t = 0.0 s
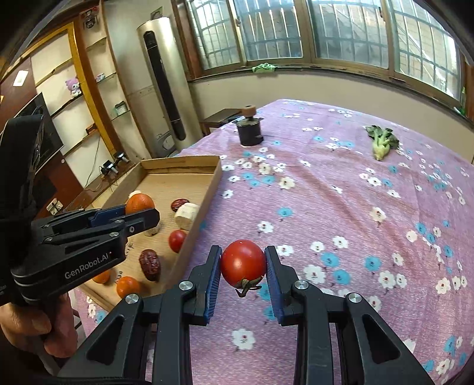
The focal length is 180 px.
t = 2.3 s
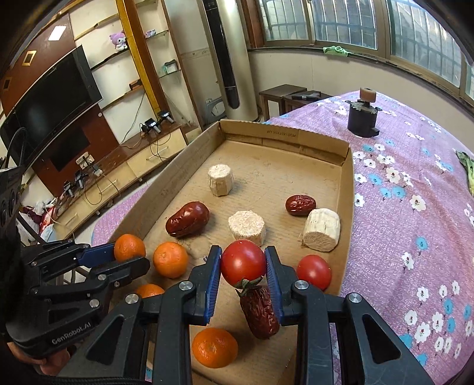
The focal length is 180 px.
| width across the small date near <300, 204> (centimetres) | 2 |
